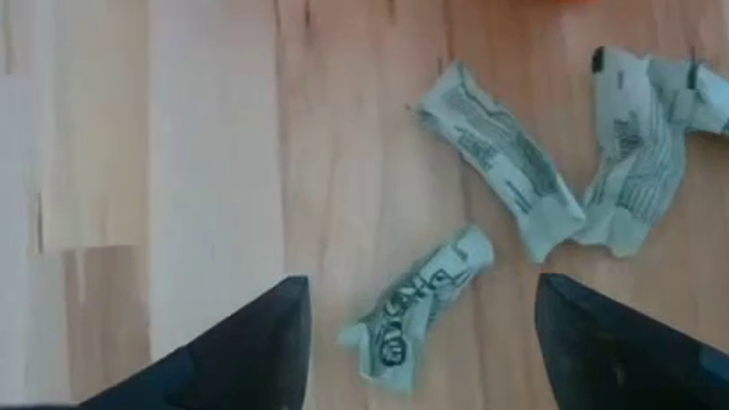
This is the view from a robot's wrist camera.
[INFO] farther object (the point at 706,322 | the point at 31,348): The point at 31,348.
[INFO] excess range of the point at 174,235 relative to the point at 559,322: 8.5 centimetres.
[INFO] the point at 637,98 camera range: 14.8 centimetres.
